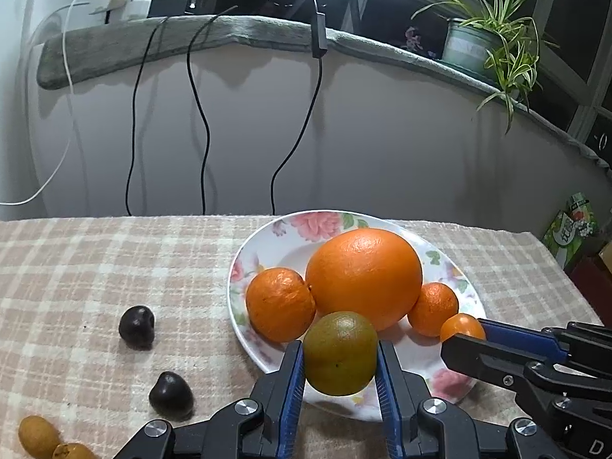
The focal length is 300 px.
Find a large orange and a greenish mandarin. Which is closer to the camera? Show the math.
Large orange: pixel (363, 272), depth: about 16.4 cm
Greenish mandarin: pixel (340, 353), depth: about 10.6 cm
Depths: 10.6 < 16.4
Answer: greenish mandarin
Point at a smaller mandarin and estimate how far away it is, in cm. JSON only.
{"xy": [433, 308], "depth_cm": 18.7}
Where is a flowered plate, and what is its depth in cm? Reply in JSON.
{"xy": [266, 249], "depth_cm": 20.8}
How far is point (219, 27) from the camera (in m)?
0.26
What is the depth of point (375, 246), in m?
0.17
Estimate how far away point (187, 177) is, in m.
0.40
